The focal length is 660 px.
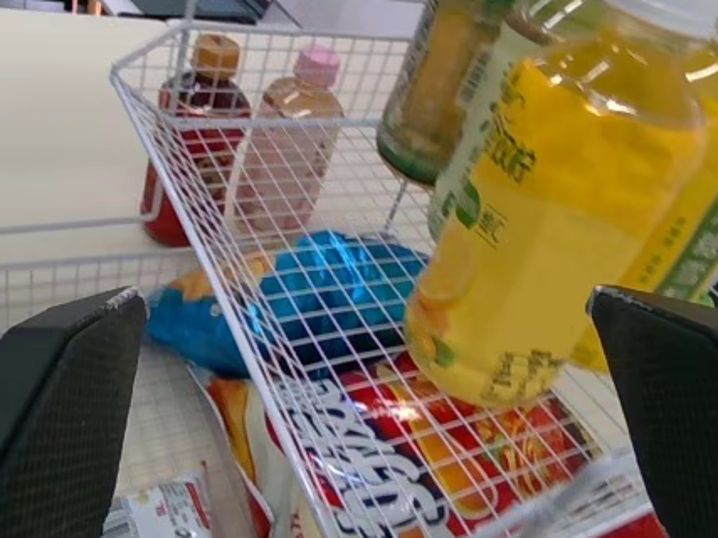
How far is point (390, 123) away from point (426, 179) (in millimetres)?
35

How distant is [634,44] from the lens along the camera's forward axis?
0.594 ft

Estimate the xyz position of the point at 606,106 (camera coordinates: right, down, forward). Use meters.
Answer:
(0.066, -0.043, 0.177)

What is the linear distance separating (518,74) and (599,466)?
0.109 metres

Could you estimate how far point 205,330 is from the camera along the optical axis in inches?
12.61

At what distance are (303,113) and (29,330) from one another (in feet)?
1.253

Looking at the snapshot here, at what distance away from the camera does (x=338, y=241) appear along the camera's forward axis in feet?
1.200

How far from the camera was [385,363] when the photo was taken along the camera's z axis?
0.328 m

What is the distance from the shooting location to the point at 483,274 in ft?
0.696

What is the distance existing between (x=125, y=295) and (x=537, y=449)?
23.7 cm

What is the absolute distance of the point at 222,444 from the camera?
1.173ft

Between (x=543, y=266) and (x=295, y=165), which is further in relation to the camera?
(x=295, y=165)

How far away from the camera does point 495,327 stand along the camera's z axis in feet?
0.715

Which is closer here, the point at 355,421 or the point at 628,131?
the point at 628,131

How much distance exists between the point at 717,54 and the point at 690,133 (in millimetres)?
47

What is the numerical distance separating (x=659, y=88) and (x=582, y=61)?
0.022 meters

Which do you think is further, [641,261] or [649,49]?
[641,261]

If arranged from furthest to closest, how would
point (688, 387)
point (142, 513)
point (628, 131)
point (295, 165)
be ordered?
point (295, 165)
point (142, 513)
point (628, 131)
point (688, 387)

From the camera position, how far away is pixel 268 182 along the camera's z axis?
0.466 metres

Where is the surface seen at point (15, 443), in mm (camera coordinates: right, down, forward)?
(-32, 16, 60)

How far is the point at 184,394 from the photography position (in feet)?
1.232

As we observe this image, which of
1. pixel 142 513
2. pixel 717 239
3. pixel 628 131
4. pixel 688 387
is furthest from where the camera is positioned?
pixel 142 513

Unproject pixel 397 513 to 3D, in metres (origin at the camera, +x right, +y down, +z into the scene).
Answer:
(0.015, 0.098, 0.267)
